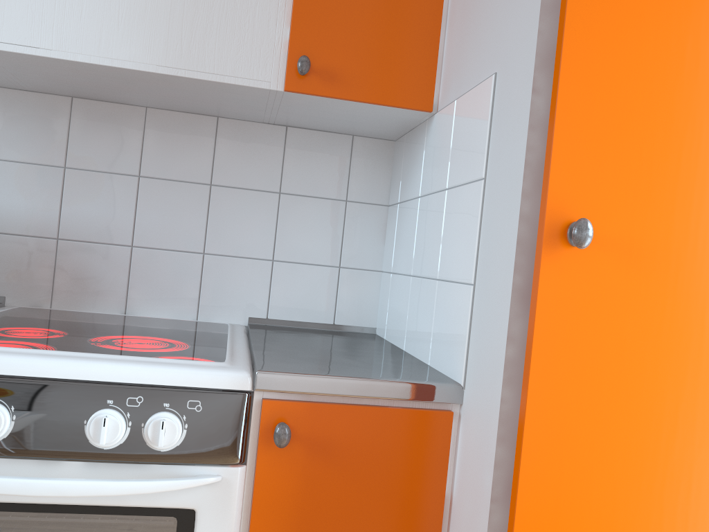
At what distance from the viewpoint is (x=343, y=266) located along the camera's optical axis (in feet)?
5.64

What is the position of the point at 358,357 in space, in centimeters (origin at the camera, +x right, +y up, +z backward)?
(5, -20, -126)

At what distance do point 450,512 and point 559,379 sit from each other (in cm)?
40

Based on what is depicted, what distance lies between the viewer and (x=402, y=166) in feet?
5.34

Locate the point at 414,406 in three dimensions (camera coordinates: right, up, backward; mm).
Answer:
(137, -257, -1072)

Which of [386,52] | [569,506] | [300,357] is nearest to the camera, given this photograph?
[569,506]

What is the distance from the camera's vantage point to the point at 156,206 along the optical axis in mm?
1633

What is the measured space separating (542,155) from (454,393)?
1.40 feet

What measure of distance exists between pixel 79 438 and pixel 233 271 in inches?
30.1

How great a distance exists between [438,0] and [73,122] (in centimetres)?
97

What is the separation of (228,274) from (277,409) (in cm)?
70

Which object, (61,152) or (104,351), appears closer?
(104,351)

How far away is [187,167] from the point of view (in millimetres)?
1645

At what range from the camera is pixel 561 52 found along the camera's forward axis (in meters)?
0.82

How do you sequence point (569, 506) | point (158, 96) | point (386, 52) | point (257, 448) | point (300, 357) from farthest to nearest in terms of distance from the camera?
point (158, 96), point (386, 52), point (300, 357), point (257, 448), point (569, 506)

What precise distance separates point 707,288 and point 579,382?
22 centimetres

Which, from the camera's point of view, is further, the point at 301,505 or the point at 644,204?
the point at 301,505

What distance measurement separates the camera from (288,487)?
3.37 feet

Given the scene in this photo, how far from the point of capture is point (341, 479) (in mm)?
1040

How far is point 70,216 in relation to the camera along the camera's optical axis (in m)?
1.60

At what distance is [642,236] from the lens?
0.83 meters

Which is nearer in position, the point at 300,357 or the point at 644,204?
the point at 644,204

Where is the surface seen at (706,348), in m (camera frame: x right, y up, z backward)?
(0.51, -0.12, -0.84)
